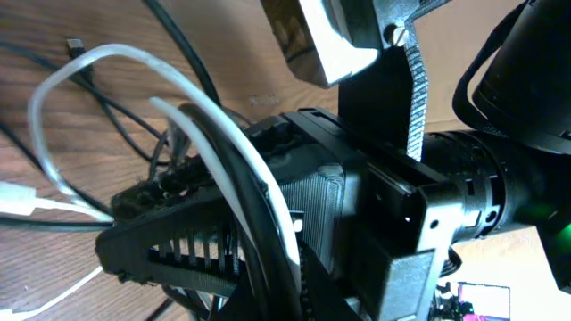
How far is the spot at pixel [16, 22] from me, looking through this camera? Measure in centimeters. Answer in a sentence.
From the lens, the spot at pixel [16, 22] is about 19.6 centimeters away.
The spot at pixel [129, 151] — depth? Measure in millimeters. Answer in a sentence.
The distance from the camera to the spot at pixel [129, 151] is 258 millimeters.
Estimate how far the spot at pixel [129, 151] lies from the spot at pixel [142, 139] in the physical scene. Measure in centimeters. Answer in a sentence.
The distance from the spot at pixel [142, 139] to the spot at pixel [129, 151] is 1.7 centimeters.
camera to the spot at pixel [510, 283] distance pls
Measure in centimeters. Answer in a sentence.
Along the camera's viewing axis, the spot at pixel [510, 283] is 206.5 centimeters out.
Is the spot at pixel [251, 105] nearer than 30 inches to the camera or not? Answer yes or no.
yes
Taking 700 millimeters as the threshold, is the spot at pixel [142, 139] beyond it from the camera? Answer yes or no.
no
